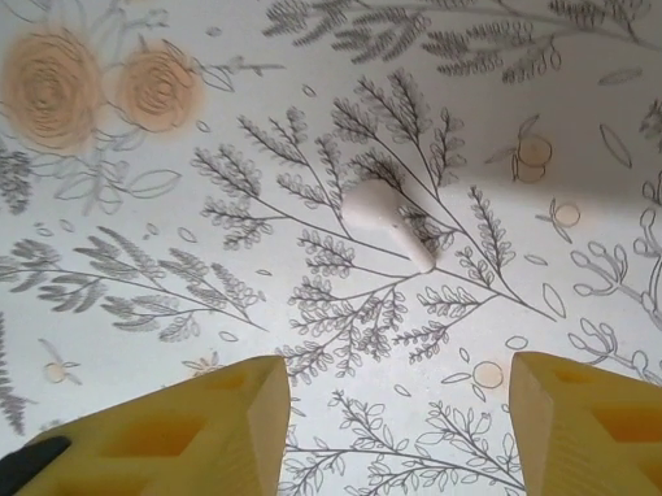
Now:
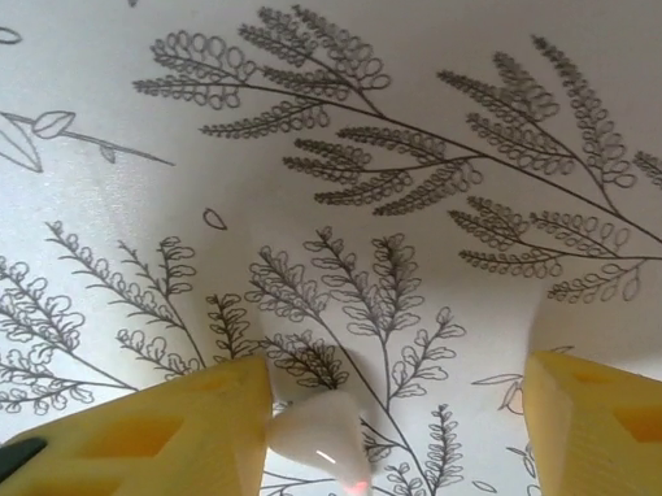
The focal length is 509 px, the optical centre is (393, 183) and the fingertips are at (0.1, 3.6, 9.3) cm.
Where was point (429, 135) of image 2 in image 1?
[395, 8]
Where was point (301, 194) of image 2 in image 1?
[345, 62]
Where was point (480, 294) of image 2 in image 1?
[461, 91]
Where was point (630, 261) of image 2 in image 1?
[542, 40]
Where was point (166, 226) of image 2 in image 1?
[287, 102]
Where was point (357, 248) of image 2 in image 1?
[381, 84]
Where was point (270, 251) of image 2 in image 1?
[338, 100]
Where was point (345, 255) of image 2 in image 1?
[376, 90]
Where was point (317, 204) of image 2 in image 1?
[354, 65]
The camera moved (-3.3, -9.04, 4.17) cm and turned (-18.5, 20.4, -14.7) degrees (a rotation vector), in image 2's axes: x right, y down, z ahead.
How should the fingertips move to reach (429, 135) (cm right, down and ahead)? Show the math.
Same point in image 1: (395, 8)
Lens distortion: small
With the camera's turn undone = (395, 8) rotated by (18.5, -20.4, 14.7) degrees = (271, -242)
Disparity in y = -242 - 135 = -377 px
Pixels from centre = -242 - 183 = -425 px
Depth = (focal length * move down - pixels from centre * move ahead) / disparity = (509 * (-9.04) - (-425) * 4.17) / (-377) = (-4601.36 - (-1772.25)) / (-377) = -2829.11 / (-377) = 7.5 cm
Right of the camera = (x - centre x) * depth / focal length = (429 - 393) * 7.5 / 509 = 0.5 cm
Down from the camera = (y - centre y) * depth / focal length = (135 - 183) * 7.5 / 509 = -0.7 cm
From the fingertips = (right, down, depth) - fingertips = (0.5, -0.7, 7.5) - (0.1, 3.6, 9.3) = (0.4, -4.3, -1.8) cm
Would closing now pinch that exact spot? no
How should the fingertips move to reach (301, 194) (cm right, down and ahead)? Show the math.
Same point in image 1: (345, 62)
Lens distortion: small
With the camera's turn undone = (345, 62) rotated by (18.5, -20.4, 14.7) degrees = (192, -196)
Disparity in y = -196 - 194 = -390 px
Pixels from centre = -196 - 183 = -379 px
Depth = (focal length * move down - pixels from centre * move ahead) / disparity = (509 * (-9.04) - (-379) * 4.17) / (-390) = (-4601.36 - (-1580.43)) / (-390) = -3020.93 / (-390) = 7.7 cm
Right of the camera = (x - centre x) * depth / focal length = (301 - 393) * 7.7 / 509 = -1.4 cm
Down from the camera = (y - centre y) * depth / focal length = (194 - 183) * 7.7 / 509 = 0.2 cm
From the fingertips = (right, down, depth) - fingertips = (-1.4, 0.2, 7.7) - (0.1, 3.6, 9.3) = (-1.5, -3.4, -1.6) cm
Would closing now pinch that exact spot? no
